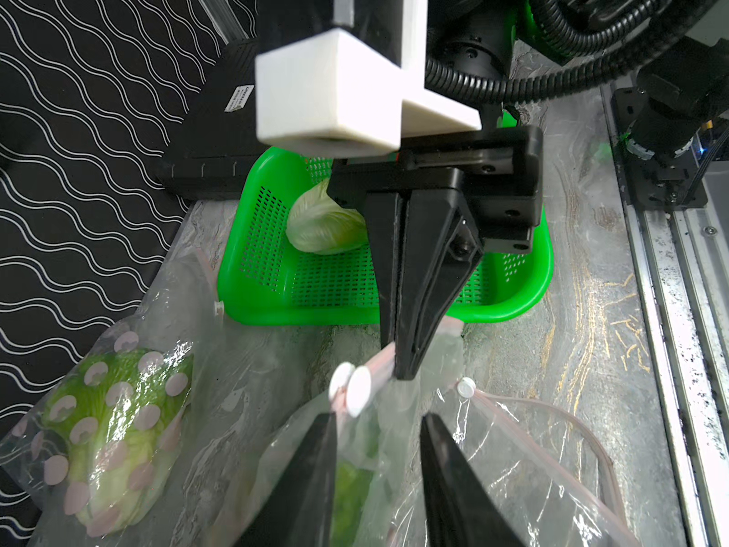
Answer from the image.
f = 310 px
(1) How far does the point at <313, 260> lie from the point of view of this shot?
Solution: 472 millimetres
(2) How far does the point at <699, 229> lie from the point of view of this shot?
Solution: 333 millimetres
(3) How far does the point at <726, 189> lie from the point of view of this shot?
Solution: 340 millimetres
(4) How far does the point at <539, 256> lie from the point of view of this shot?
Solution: 286 millimetres
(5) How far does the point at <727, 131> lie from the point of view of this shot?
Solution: 300 millimetres
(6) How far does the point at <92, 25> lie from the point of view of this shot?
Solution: 476 millimetres
